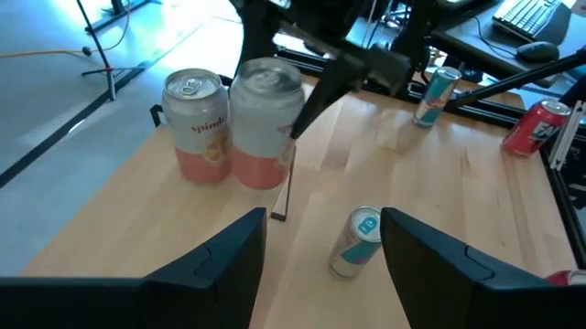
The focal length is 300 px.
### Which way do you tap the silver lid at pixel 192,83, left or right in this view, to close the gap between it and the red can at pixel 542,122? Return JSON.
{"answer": "right"}

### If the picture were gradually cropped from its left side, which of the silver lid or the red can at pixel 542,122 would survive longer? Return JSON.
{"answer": "the red can"}

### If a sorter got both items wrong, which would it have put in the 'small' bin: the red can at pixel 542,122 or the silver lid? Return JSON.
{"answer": "the red can"}

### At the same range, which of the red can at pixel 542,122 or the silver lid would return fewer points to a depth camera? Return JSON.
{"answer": "the silver lid"}

